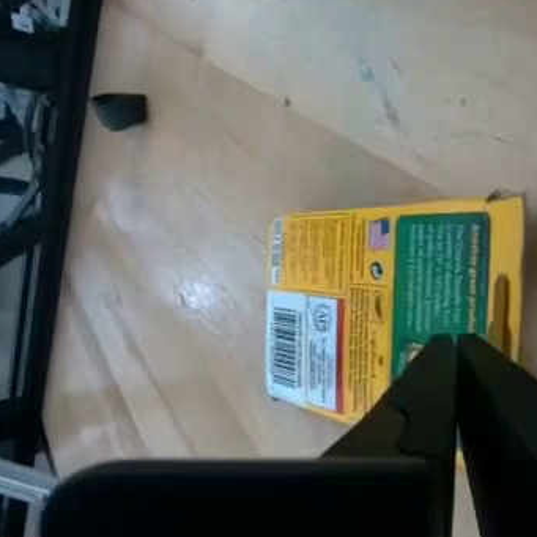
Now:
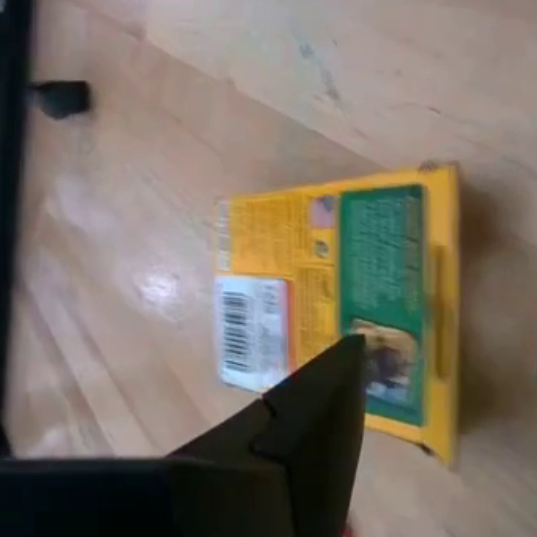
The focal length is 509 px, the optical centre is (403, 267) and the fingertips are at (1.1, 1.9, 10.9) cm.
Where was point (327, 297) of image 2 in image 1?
[379, 318]
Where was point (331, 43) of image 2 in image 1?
[393, 69]
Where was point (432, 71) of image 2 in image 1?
[499, 102]
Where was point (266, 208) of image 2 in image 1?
[322, 227]
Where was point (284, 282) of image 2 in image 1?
[336, 301]
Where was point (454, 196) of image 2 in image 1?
[520, 227]
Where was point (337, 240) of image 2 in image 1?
[393, 262]
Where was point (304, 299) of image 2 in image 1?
[356, 319]
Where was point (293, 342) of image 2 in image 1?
[342, 360]
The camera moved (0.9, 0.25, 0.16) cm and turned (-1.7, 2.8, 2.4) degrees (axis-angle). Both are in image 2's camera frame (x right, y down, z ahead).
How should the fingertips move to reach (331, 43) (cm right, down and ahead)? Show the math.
In image 1: (393, 69)
Lens distortion: small
Without the rotation = (393, 69) rotated by (1.7, -2.8, -2.4) degrees = (359, 52)
Shift in x = 359 − 331 = 28 px
Pixels from centre = 359 − 403 = -44 px
Depth = (focal length × move right − pixels from centre × move ahead) ÷ shift = (509 × 0.9 − (-44) × 0.16) ÷ 28 = (458.1 − (-7.04)) ÷ 28 = 465.14 ÷ 28 = 16.6 cm
Right of the camera = (x − centre x) × depth ÷ focal length = (331 − 403) × 16.6 ÷ 509 = -2.3 cm
Down from the camera = (y − centre y) × depth ÷ focal length = (43 − 267) × 16.6 ÷ 509 = -7.3 cm
Offset = (right, down, depth) − fingertips = (-2.3, -7.3, 16.6) − (1.1, 1.9, 10.9) = (-3.4, -9.2, 5.7) cm
Would closing now pinch that exact spot? no
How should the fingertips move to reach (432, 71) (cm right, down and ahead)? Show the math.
In image 1: (499, 102)
Lens distortion: small
Without the rotation = (499, 102) rotated by (1.7, -2.8, -2.4) degrees = (467, 83)
Shift in x = 467 − 432 = 35 px
Pixels from centre = 467 − 403 = 64 px
Depth = (focal length × move right − pixels from centre × move ahead) ÷ shift = (509 × 0.9 − 64 × 0.16) ÷ 35 = (458.1 − 10.24) ÷ 35 = 447.86 ÷ 35 = 12.8 cm
Right of the camera = (x − centre x) × depth ÷ focal length = (432 − 403) × 12.8 ÷ 509 = 0.7 cm
Down from the camera = (y − centre y) × depth ÷ focal length = (71 − 267) × 12.8 ÷ 509 = -4.9 cm
Offset = (right, down, depth) − fingertips = (0.7, -4.9, 12.8) − (1.1, 1.9, 10.9) = (-0.4, -6.8, 1.9) cm
Would closing now pinch that exact spot? no
